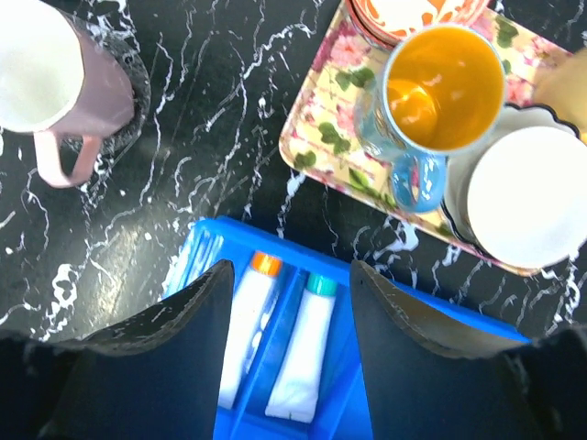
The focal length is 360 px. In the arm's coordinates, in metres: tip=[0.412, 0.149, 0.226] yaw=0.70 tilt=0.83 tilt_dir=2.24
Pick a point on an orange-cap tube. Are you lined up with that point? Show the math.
Orange-cap tube: at (263, 263)
Going straight down, the gripper lands at: (287, 237)
Error right in the image ≈ -0.022 m
Error up in the image ≈ -0.022 m
Image right, in the arm's axes = (cos(yaw), sin(yaw)) = (cos(0.70), sin(0.70)) = (0.765, 0.644)
Image up, in the arm's axes = (-sin(yaw), cos(yaw)) = (-0.644, 0.765)
Move = error right · image right + error up · image up = -0.022 · (0.765, 0.644) + (-0.022) · (-0.644, 0.765) = (-0.003, -0.031) m
Target = tip + move = (0.412, 0.149) + (-0.003, -0.031) = (0.409, 0.118) m
Distance to move = √((-0.003)² + (-0.031)²) = 0.031 m
Lined up (within 0.02 m)? 0.031 ≥ 0.02, so no
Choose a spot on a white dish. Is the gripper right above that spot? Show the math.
White dish: at (526, 197)
Going straight down, the gripper lands at: (287, 237)
Error right in the image ≈ 0.199 m
Error up in the image ≈ 0.035 m
Image right, in the arm's axes = (cos(yaw), sin(yaw)) = (cos(0.70), sin(0.70)) = (0.765, 0.644)
Image up, in the arm's axes = (-sin(yaw), cos(yaw)) = (-0.644, 0.765)
Move = error right · image right + error up · image up = 0.199 · (0.765, 0.644) + 0.035 · (-0.644, 0.765) = (0.130, 0.155) m
Target = tip + move = (0.412, 0.149) + (0.130, 0.155) = (0.542, 0.304) m
Distance to move = √(0.130² + 0.155²) = 0.202 m
Lined up (within 0.02 m)? 0.202 ≥ 0.02, so no
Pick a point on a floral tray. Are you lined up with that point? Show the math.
Floral tray: at (318, 144)
Going straight down, the gripper lands at: (287, 237)
Error right in the image ≈ 0.031 m
Error up in the image ≈ 0.090 m
Image right, in the arm's axes = (cos(yaw), sin(yaw)) = (cos(0.70), sin(0.70)) = (0.765, 0.644)
Image up, in the arm's axes = (-sin(yaw), cos(yaw)) = (-0.644, 0.765)
Move = error right · image right + error up · image up = 0.031 · (0.765, 0.644) + 0.090 · (-0.644, 0.765) = (-0.034, 0.089) m
Target = tip + move = (0.412, 0.149) + (-0.034, 0.089) = (0.378, 0.238) m
Distance to move = √((-0.034)² + 0.089²) = 0.095 m
Lined up (within 0.02 m)? 0.095 ≥ 0.02, so no
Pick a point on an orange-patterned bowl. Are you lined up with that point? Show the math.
Orange-patterned bowl: at (392, 20)
Going straight down, the gripper lands at: (287, 237)
Error right in the image ≈ 0.094 m
Error up in the image ≈ 0.194 m
Image right, in the arm's axes = (cos(yaw), sin(yaw)) = (cos(0.70), sin(0.70)) = (0.765, 0.644)
Image up, in the arm's axes = (-sin(yaw), cos(yaw)) = (-0.644, 0.765)
Move = error right · image right + error up · image up = 0.094 · (0.765, 0.644) + 0.194 · (-0.644, 0.765) = (-0.053, 0.209) m
Target = tip + move = (0.412, 0.149) + (-0.053, 0.209) = (0.359, 0.358) m
Distance to move = √((-0.053)² + 0.209²) = 0.216 m
Lined up (within 0.02 m)? 0.216 ≥ 0.02, so no
